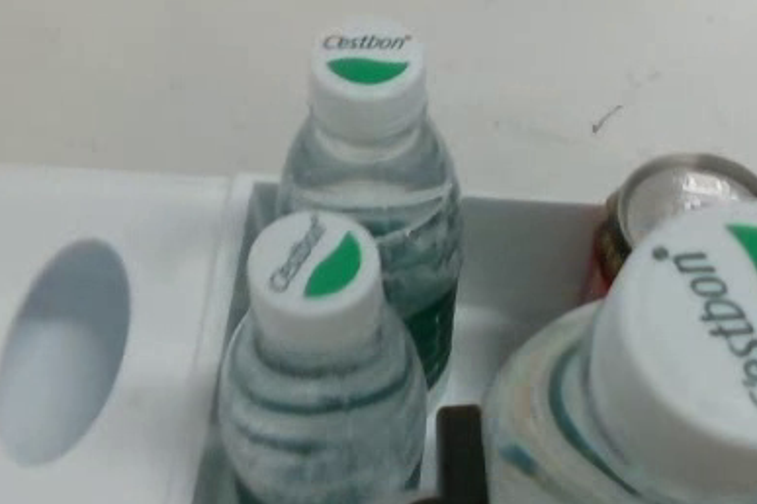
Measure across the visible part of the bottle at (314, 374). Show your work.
Actual size ~ 5.5 cm
Opposite edges: (222, 368), (423, 381)
Size in the image = sqrt((423 - 222)**2 + (381 - 368)**2) = 201 px
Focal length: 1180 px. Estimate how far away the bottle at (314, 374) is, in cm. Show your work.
Distance from the camera = focal length * actual size / size in the image = 1180 * 5.5 / 201 = 32.3 cm
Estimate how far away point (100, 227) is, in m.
0.42
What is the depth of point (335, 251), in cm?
28.2
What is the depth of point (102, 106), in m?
0.55
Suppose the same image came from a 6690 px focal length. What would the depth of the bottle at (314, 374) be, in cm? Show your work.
Distance from the camera = focal length * actual size / size in the image = 6690 * 5.5 / 201 = 183.1 cm
